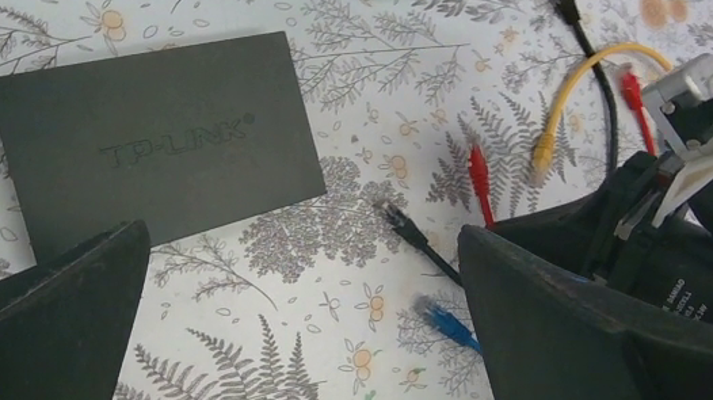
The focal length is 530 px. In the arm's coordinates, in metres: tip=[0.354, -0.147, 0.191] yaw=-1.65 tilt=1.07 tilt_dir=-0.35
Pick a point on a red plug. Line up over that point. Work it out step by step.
Red plug: at (477, 172)
Where the gripper would land: (182, 238)
Gap right in the picture ≈ 0.208 m
Gap up in the picture ≈ 0.048 m
Picture right, in the arm's axes = (cos(yaw), sin(yaw)) = (cos(-1.65), sin(-1.65)) = (-0.079, -0.997)
Picture up, in the arm's axes = (-sin(yaw), cos(yaw)) = (0.997, -0.079)
Move = gap right × picture right + gap up × picture up = 0.208 × (-0.079, -0.997) + 0.048 × (0.997, -0.079) = (0.031, -0.211) m
Target = tip + move = (0.354, -0.147) + (0.031, -0.211) = (0.385, -0.358) m
Distance to move = √(0.031² + (-0.211)²) = 0.213 m
Already lined up (within 0.02 m)? 0.213 ≥ 0.02, so no
